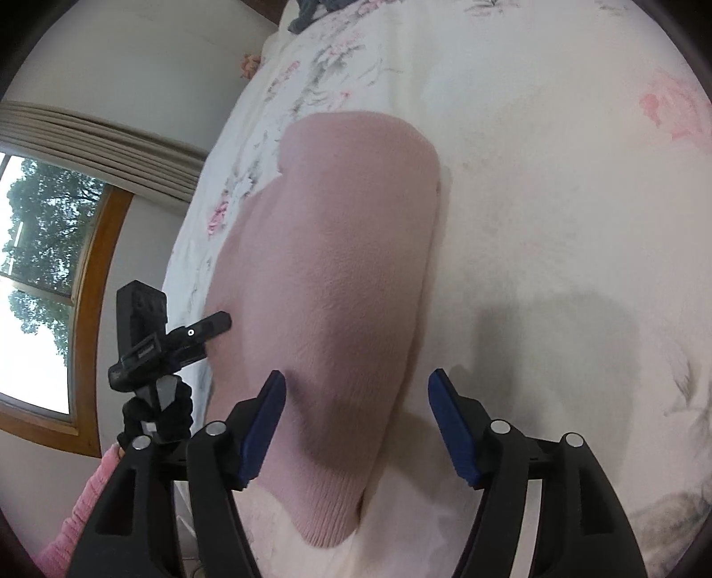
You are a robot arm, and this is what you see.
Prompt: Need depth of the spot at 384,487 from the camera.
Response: 5.1in

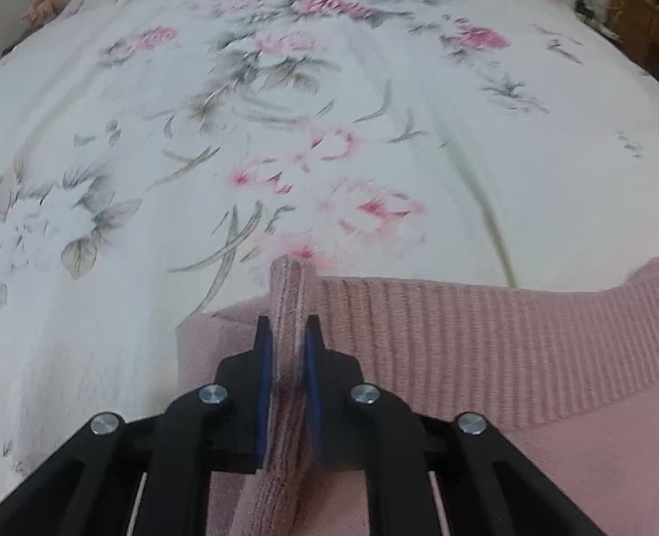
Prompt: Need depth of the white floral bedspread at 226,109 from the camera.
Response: 11.2in

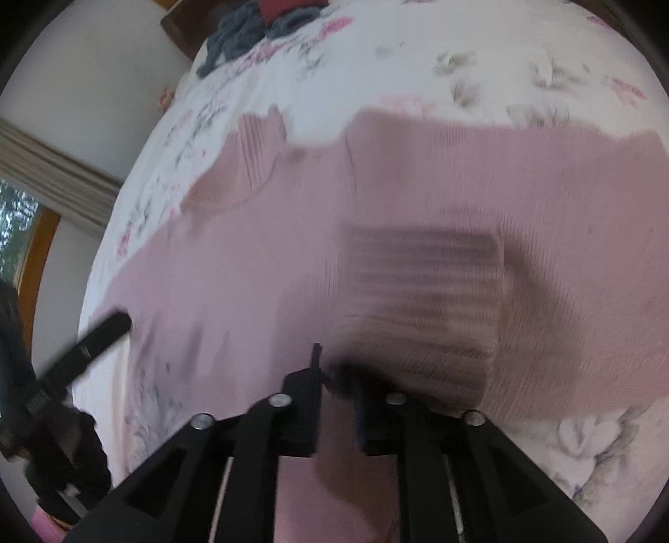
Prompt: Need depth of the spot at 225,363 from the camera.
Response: 7.5in

